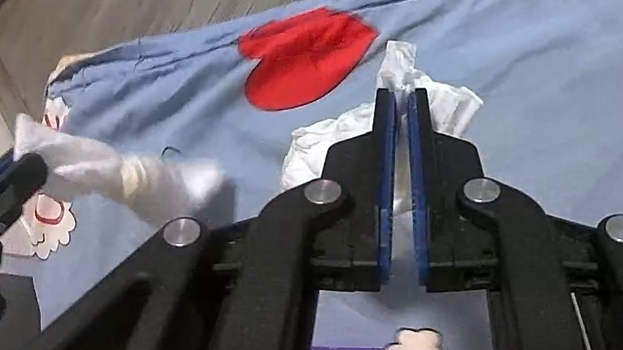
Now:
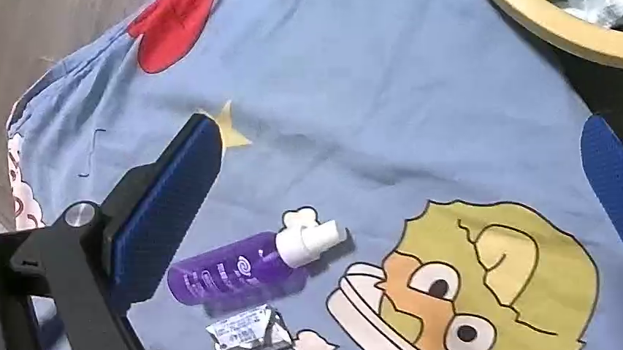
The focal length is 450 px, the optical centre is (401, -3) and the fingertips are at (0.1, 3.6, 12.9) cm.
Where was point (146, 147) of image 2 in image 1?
[237, 194]
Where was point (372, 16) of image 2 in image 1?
[572, 141]
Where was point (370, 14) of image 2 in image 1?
[571, 138]
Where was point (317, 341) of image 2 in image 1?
out of view
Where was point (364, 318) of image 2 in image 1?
out of view
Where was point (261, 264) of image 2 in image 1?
out of view
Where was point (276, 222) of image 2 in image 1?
[386, 334]
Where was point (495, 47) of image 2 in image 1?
out of view
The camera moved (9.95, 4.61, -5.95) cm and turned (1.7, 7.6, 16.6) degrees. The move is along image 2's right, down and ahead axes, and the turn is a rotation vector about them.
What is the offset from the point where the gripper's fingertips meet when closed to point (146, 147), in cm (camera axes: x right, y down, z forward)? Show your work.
Match in image 1: (237, 194)
Lens distortion: large, but it mostly cancels out here
With the camera's turn undone = (237, 194) rotated by (-1.7, -7.6, -16.6) degrees = (235, 271)
Shift in y = 271 - 147 = 124 px
Pixels from centre = 271 - (-3) = 274 px
Depth = (focal length * move down - pixels from centre * move ahead) / shift = (450 * 4.61 - 274 * (-5.95)) / 124 = (2074.5 - (-1630.3)) / 124 = 3704.8 / 124 = 29.9 cm
Right of the camera ≈ -20.1 cm
Down from the camera ≈ 11.8 cm
From the fingertips = (right, down, depth) - fingertips = (-20.1, 11.8, 29.9) - (0.1, 3.6, 12.9) = (-20.2, 8.2, 17.0) cm
Between the fingers? no
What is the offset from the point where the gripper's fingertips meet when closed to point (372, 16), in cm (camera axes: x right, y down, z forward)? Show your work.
Match in image 1: (572, 141)
Lens distortion: too large to triangulate
Depth by eye ≈ 28.6 cm
Right of the camera = (x - centre x) * depth / focal length = (372 - 401) * 28.6 / 450 = -1.8 cm
Down from the camera = (y - centre y) * depth / focal length = (16 - (-3)) * 28.6 / 450 = 1.2 cm
From the fingertips = (right, down, depth) - fingertips = (-1.8, 1.2, 28.6) - (0.1, 3.6, 12.9) = (-1.9, -2.4, 15.7) cm
Between the fingers? no
